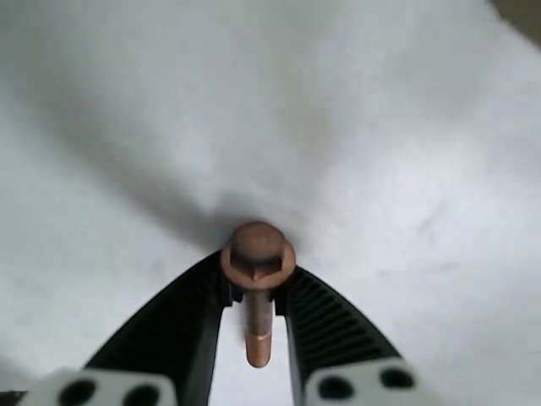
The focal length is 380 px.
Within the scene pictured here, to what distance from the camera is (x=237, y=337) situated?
0.18m

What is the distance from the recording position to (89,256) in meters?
0.15

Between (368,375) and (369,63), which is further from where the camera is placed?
(369,63)

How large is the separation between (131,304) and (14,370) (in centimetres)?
9.8

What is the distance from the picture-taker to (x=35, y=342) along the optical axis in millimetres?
192

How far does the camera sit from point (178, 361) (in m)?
0.08

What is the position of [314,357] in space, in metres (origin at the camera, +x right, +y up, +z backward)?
(0.011, -0.034, -0.082)

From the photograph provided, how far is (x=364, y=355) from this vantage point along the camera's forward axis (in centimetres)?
8.2

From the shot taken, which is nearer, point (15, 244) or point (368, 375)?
point (368, 375)

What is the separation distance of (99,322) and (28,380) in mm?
79

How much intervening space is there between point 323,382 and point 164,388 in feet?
0.10

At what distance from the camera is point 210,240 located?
0.14 metres

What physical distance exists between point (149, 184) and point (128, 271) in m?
0.05

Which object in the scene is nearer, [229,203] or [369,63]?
[369,63]

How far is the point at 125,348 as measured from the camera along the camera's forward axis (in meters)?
0.08

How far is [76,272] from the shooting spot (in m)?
0.16

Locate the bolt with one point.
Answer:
(256, 255)

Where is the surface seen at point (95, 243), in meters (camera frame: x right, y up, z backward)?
(-0.066, -0.017, -0.151)
